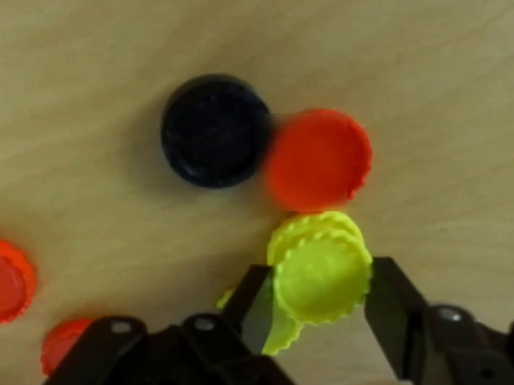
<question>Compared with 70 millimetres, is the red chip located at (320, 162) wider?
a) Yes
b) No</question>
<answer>b</answer>
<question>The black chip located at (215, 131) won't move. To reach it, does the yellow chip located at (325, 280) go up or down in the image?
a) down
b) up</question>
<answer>b</answer>
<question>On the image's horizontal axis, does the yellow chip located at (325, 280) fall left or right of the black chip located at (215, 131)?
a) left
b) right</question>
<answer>b</answer>
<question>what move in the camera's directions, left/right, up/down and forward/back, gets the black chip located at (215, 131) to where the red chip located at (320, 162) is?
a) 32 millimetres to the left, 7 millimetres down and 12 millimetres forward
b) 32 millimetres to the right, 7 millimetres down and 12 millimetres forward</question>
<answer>b</answer>
